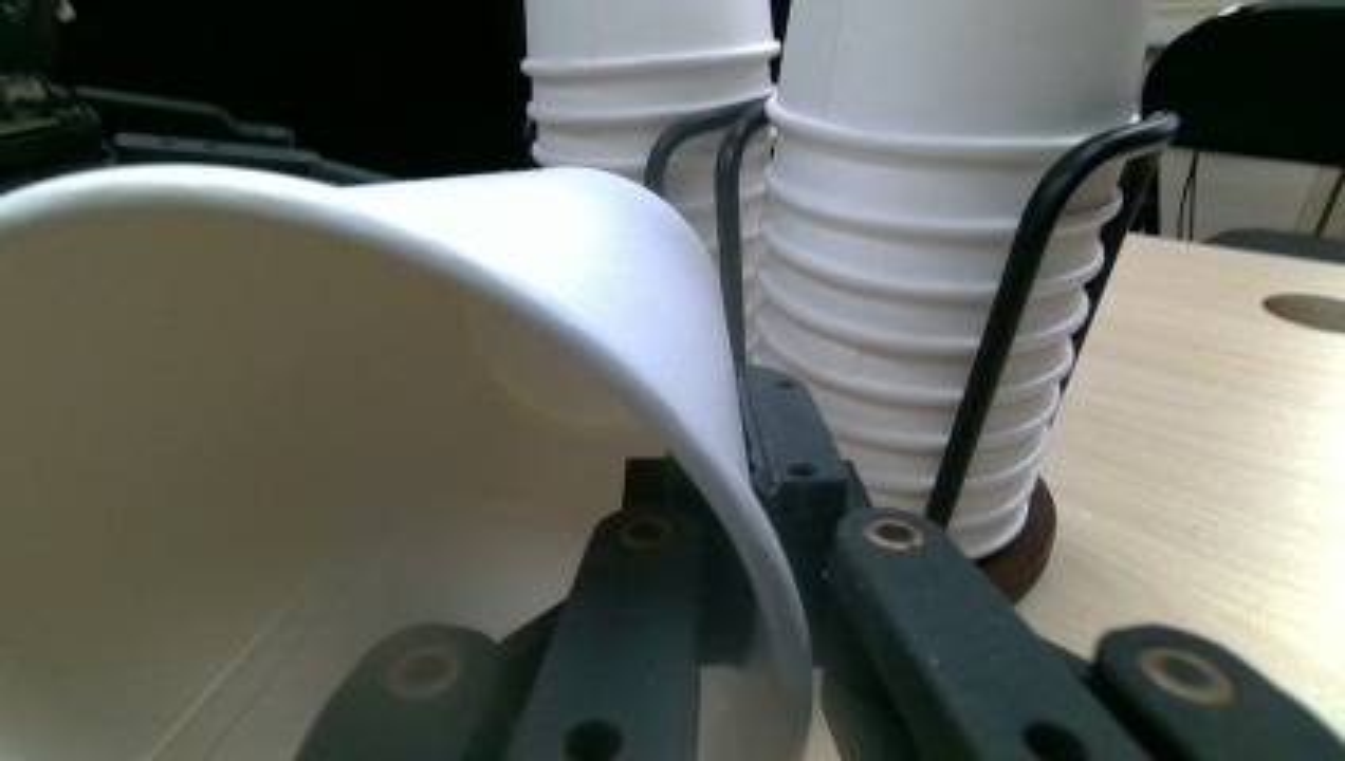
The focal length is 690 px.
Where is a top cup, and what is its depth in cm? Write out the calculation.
Location: (899, 68)
Edge pixels: (781, 68), (1140, 68)
Apparent size = 1140 - 781 = 359 px
Physical size ≈ 7.6 cm
Distance from the camera = focal length · physical size / apparent size = 690 · 7.6 / 359 = 14.6 cm
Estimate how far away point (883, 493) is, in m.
0.18
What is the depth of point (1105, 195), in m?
0.15
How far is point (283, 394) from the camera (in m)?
0.11
